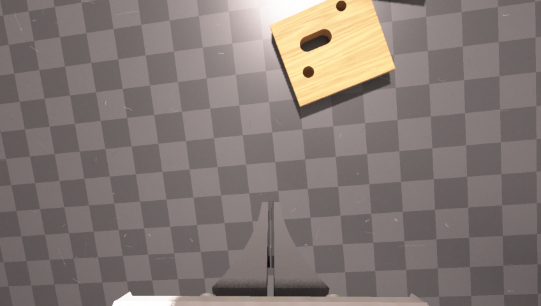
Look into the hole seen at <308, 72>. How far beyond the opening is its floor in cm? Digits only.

1.6

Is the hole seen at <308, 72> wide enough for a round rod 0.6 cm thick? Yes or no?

yes

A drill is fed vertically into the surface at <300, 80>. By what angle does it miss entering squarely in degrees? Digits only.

0

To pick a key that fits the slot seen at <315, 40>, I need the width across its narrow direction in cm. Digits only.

1.4

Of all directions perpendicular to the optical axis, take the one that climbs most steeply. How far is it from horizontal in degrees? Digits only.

9

